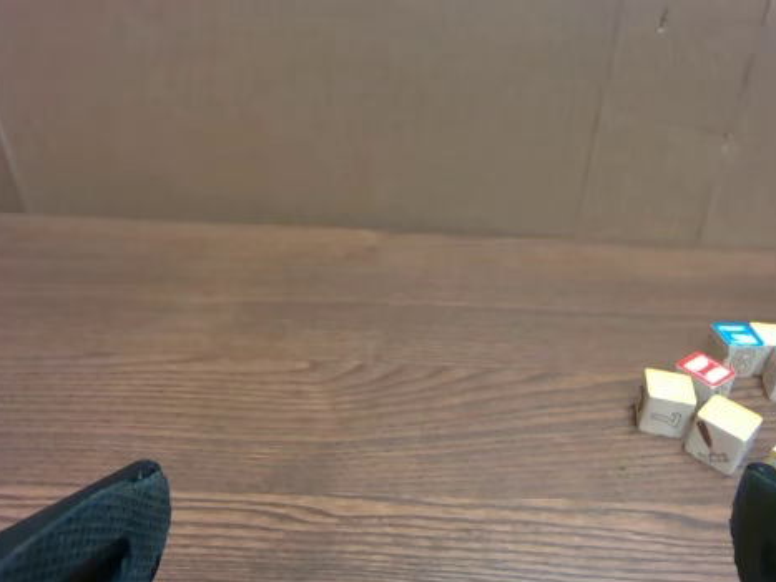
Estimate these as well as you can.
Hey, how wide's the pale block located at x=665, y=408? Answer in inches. ~1.3 inches
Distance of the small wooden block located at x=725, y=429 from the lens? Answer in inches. ~12.4 inches
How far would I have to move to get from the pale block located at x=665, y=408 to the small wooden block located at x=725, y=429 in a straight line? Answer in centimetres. ~3.6 centimetres
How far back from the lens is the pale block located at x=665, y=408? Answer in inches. ~13.4 inches
